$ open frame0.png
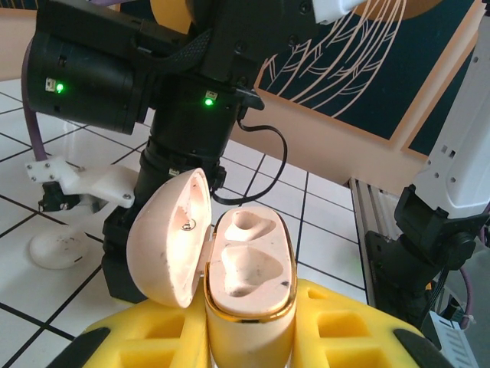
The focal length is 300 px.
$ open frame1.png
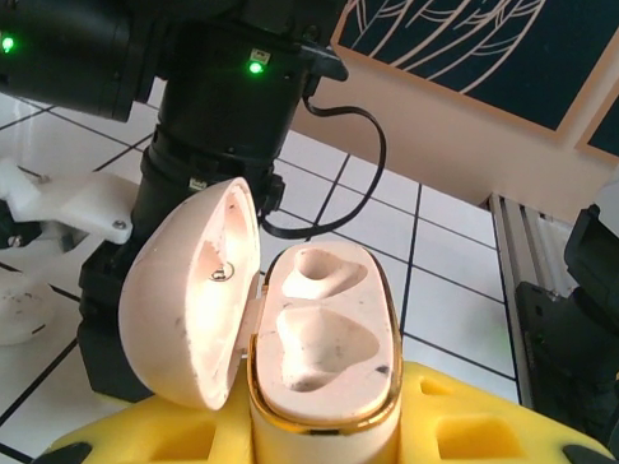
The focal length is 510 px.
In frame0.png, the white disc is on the left.
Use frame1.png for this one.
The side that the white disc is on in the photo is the left.
